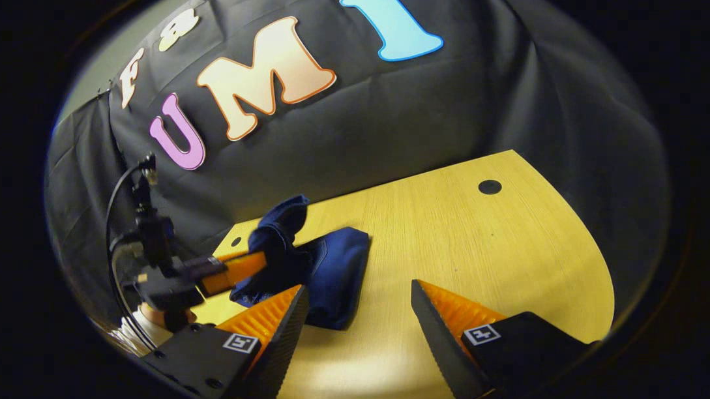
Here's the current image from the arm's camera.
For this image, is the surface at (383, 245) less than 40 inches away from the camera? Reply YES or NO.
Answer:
YES.
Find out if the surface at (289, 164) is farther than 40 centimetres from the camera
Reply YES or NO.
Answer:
YES.
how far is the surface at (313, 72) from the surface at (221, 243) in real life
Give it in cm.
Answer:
83.4 centimetres.
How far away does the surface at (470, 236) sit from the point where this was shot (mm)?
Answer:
370 millimetres.
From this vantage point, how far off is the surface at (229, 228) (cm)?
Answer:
83.0 centimetres.
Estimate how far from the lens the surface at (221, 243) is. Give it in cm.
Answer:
77.8 centimetres.
